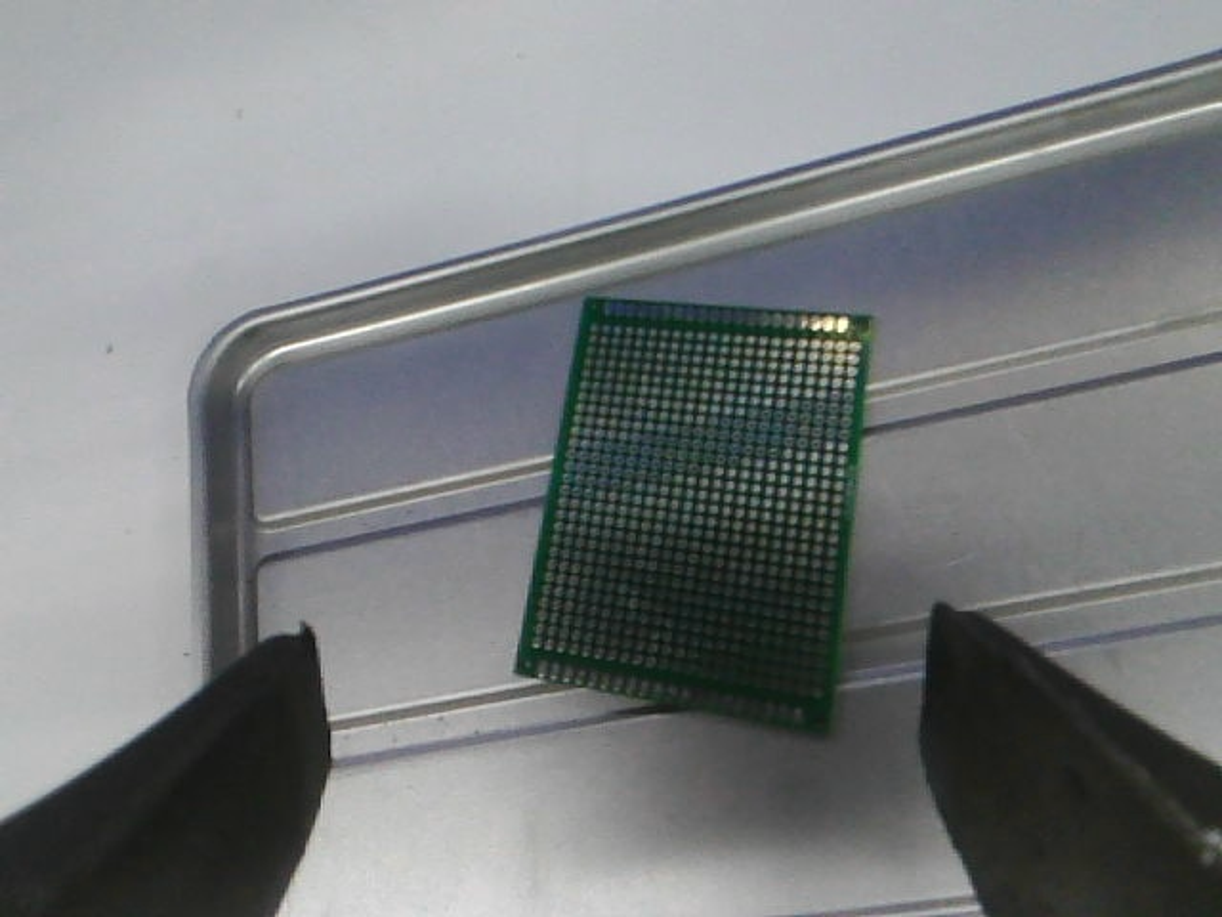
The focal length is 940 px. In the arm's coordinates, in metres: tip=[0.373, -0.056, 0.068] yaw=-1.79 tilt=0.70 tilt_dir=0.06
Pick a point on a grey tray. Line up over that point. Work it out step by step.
Grey tray: at (1033, 249)
Where the gripper would land: (705, 709)
Offset right in the image ≈ 0.069 m
Offset up in the image ≈ 0.085 m
Image right, in the arm's axes = (cos(yaw), sin(yaw)) = (cos(-1.79), sin(-1.79)) = (-0.217, -0.976)
Image up, in the arm's axes = (-sin(yaw), cos(yaw)) = (0.976, -0.217)
Move = offset right × image right + offset up × image up = 0.069 × (-0.217, -0.976) + 0.085 × (0.976, -0.217) = (0.068, -0.086) m
Goal = tip + move = (0.373, -0.056) + (0.068, -0.086) = (0.441, -0.142) m
Length of the move = √(0.068² + (-0.086)²) = 0.110 m
Lined up to begin with (within 0.02 m)? 0.110 ≥ 0.02, so no
